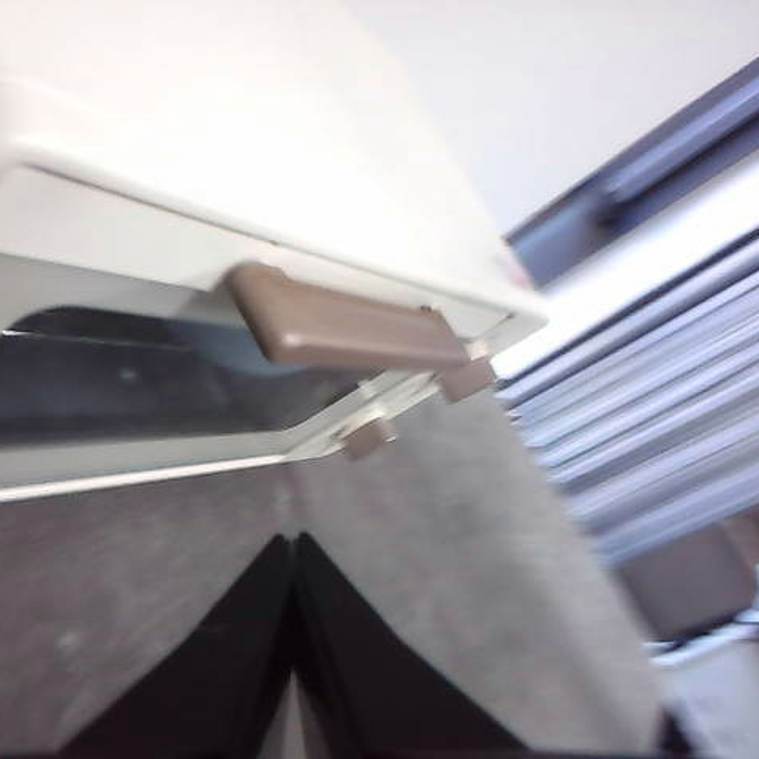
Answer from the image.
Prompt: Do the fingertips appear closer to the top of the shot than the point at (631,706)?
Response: yes

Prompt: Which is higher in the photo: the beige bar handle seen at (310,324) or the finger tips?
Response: the beige bar handle seen at (310,324)

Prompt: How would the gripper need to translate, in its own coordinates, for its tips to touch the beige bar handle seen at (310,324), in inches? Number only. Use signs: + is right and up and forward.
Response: (+0.1, +0.6, +3.4)

